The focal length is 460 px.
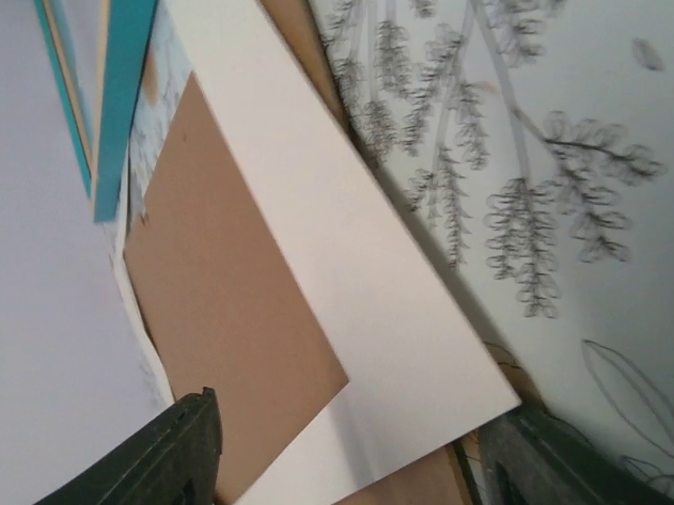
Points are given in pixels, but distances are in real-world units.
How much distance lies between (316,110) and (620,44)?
0.237 ft

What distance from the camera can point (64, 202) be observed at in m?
0.64

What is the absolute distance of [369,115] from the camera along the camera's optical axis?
109 millimetres

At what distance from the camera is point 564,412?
8.1cm

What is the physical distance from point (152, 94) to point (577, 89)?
0.24m

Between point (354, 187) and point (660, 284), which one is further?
point (354, 187)

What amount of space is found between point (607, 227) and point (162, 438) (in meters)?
0.07

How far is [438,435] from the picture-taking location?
0.349 feet

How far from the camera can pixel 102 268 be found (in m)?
0.63

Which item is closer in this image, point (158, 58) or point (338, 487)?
point (338, 487)

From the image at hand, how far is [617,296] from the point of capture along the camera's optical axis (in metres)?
0.07

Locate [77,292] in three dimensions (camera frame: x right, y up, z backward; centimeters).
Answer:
(-34.0, -5.2, -60.6)

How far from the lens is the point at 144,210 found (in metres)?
0.33

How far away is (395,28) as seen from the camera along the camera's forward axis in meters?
0.10

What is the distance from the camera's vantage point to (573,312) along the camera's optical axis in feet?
0.25

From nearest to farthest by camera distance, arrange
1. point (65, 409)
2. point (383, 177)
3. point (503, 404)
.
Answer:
point (503, 404) → point (383, 177) → point (65, 409)

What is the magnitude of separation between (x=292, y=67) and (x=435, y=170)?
0.177 ft

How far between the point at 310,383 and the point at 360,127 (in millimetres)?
89

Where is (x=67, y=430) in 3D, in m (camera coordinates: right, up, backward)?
(-0.318, -0.211, -0.546)

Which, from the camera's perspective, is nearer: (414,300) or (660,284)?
(660,284)

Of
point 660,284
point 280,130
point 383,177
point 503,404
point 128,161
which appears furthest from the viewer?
point 128,161

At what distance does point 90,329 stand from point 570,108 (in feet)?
2.12

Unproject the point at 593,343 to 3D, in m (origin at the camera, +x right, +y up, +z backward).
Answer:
(0.042, -0.015, -0.074)
